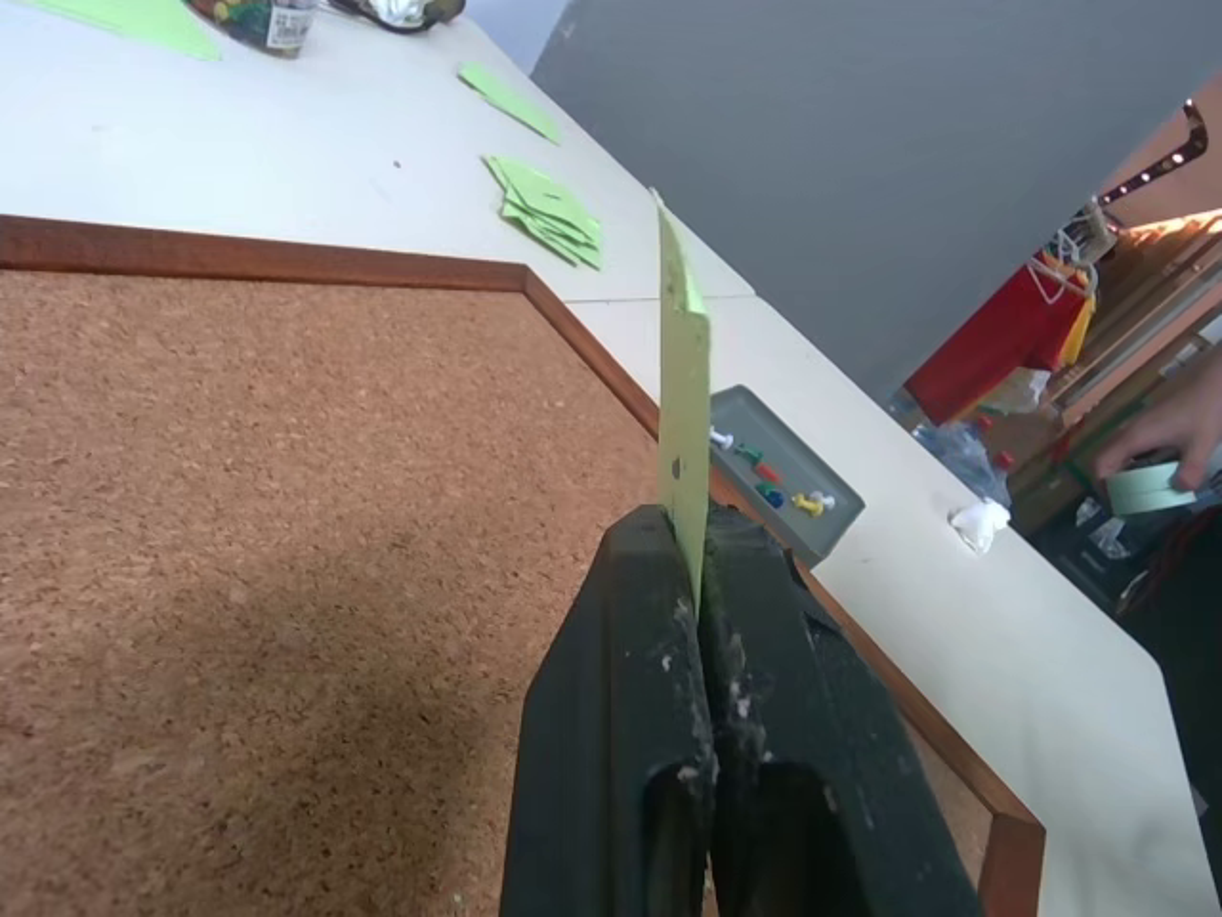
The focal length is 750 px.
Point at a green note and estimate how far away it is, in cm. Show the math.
Pixel: (472, 75)
Edge pixels: (462, 67), (559, 138)
Apparent size = √((559 − 462)² + (138 − 67)²) = 120 px
True size ≈ 9.0 cm
Depth = focal length × true size ÷ apparent size = 750 × 9.0 ÷ 120 = 56.2 cm
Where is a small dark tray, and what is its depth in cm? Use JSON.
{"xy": [739, 415], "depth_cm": 40.1}
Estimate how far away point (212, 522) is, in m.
0.154
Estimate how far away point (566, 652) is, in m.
0.068
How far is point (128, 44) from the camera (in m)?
0.308
